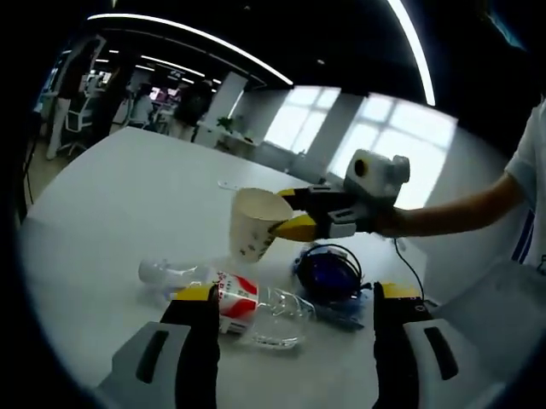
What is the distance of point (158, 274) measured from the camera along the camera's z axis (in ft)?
0.398

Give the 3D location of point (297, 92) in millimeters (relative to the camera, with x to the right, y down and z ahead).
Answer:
(154, -2919, 3833)

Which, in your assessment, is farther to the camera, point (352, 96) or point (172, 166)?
point (352, 96)

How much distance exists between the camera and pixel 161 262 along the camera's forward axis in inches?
6.78

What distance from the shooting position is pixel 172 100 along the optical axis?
2.290 meters

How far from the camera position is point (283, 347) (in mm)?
150

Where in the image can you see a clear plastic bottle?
(230, 298)

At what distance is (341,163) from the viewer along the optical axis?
2908mm

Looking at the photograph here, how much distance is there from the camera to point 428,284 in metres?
1.729

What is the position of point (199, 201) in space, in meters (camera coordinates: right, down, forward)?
(-0.198, -0.017, 0.355)

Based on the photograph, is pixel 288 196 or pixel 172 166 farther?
pixel 172 166

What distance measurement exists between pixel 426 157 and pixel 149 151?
2.892 metres

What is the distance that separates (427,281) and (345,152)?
7.823ft

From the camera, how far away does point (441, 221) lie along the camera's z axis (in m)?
0.214

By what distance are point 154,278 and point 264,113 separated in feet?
16.638

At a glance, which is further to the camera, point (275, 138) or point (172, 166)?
point (275, 138)

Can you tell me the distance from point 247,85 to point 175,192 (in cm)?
590.9

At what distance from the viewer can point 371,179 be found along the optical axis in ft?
0.681
